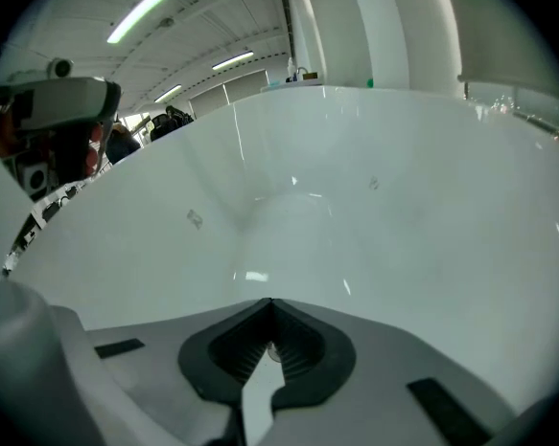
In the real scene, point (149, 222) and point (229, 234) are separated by 29.5 centimeters, point to point.
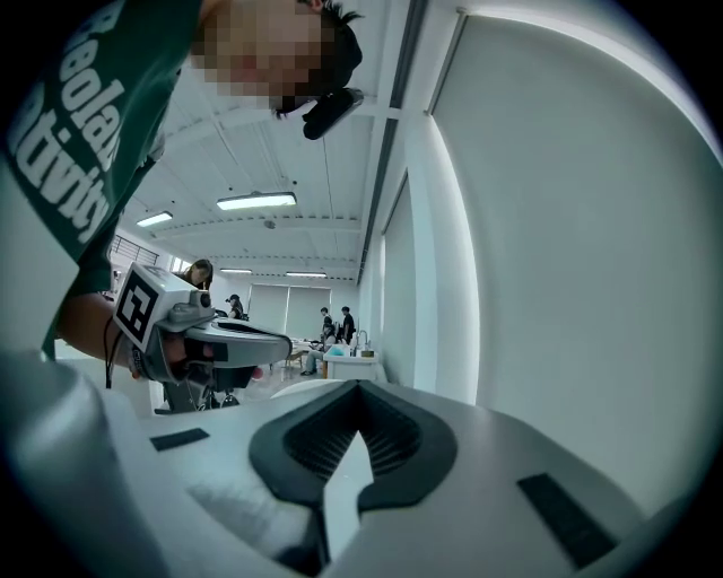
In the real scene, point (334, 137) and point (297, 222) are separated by 150.1 centimeters, point to point.
